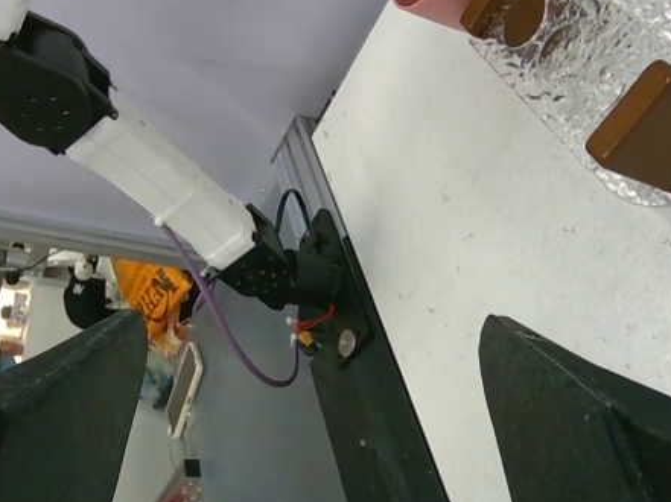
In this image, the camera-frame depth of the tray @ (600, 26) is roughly 38.0 cm.
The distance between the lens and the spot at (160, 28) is 73.1 cm.
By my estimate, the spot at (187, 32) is 74.4 cm from the camera.
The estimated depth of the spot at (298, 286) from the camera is 64.8 cm.
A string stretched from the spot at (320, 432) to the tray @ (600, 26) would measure 49.3 cm.
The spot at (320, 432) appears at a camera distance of 67.6 cm.
